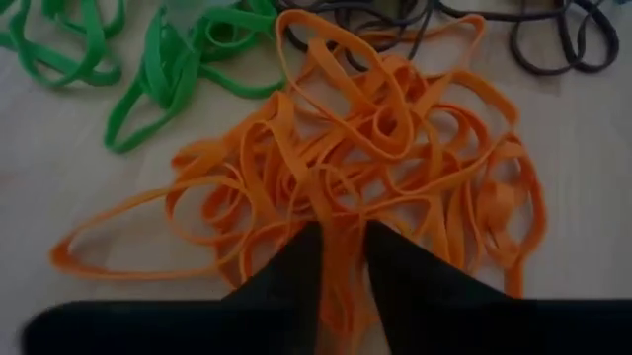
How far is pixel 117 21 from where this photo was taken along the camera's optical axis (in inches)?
5.65

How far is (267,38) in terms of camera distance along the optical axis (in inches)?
5.69

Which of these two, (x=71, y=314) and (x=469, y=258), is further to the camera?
(x=469, y=258)

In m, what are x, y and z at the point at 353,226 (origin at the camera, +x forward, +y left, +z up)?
(0.109, -0.012, -0.015)

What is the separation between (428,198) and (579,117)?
0.292ft

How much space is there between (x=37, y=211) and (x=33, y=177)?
1.5 centimetres

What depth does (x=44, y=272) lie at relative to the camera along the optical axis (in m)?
0.119

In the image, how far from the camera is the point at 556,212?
0.132 metres

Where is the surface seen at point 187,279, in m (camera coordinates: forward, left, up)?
(0.120, 0.049, -0.037)

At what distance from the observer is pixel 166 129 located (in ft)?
0.441

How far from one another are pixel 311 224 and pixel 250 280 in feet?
0.131

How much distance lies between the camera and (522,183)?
5.17 inches

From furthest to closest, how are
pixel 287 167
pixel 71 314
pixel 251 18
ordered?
pixel 251 18, pixel 287 167, pixel 71 314

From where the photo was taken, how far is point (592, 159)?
5.45 inches

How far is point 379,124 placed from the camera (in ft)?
0.372

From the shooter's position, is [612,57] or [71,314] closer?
[71,314]

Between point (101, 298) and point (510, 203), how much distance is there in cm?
15.8
